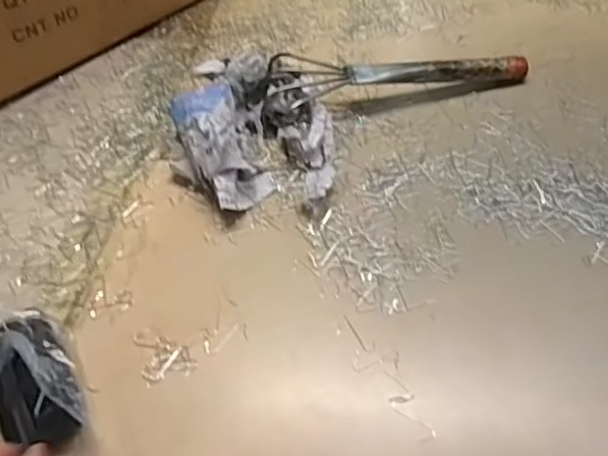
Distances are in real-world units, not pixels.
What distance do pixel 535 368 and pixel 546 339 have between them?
2.6 cm

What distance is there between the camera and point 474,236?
0.52 m

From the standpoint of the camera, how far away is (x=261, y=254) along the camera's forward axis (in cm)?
53.7

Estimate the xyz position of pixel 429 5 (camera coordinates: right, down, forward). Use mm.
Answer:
(171, -302, 768)

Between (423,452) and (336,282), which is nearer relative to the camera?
(423,452)

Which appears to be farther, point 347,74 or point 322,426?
point 347,74

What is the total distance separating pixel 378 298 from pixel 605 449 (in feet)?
0.63

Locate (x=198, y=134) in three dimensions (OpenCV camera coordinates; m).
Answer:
(-0.099, -0.091, 0.577)

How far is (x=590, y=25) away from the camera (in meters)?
0.70

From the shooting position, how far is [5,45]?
66.9cm

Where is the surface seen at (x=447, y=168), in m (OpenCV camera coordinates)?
(0.143, -0.060, 0.576)

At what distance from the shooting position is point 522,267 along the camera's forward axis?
0.49 meters

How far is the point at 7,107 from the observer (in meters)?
0.72

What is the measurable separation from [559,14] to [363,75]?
311 mm

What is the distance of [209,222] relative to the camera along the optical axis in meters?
0.57

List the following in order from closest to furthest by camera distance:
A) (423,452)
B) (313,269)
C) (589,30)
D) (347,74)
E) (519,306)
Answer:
(423,452)
(519,306)
(313,269)
(347,74)
(589,30)

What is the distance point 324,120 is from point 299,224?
115 mm

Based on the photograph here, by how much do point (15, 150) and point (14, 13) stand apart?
14.7 cm

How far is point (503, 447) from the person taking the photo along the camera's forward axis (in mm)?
414

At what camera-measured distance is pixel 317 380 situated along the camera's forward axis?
462 mm

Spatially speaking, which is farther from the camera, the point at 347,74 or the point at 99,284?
the point at 347,74

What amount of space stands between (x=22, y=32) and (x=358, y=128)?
0.39 m

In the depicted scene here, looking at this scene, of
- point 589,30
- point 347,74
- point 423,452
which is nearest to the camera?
point 423,452
